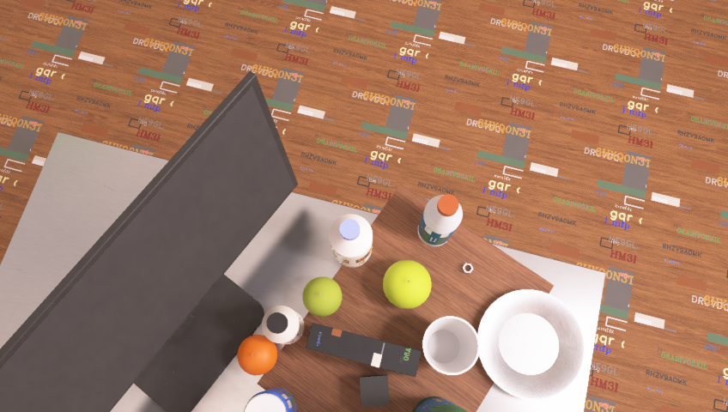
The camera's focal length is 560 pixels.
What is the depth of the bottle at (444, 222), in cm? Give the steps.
Physical size ≈ 5.4 cm
Edges: (423, 212), (456, 228)
Apparent size = √((456 - 423)² + (228 - 212)²) = 37 px
Distance from the camera = focal length × physical size / apparent size = 560 × 5.4 / 37 = 81.7 cm
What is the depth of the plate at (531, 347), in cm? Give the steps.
Physical size ≈ 17.3 cm
Edges: (527, 289), (535, 399)
Apparent size = √((535 - 527)² + (399 - 289)²) = 110 px
Distance from the camera = focal length × physical size / apparent size = 560 × 17.3 / 110 = 88.1 cm
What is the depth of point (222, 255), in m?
0.81
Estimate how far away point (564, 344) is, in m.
0.92
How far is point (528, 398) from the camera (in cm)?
88.6
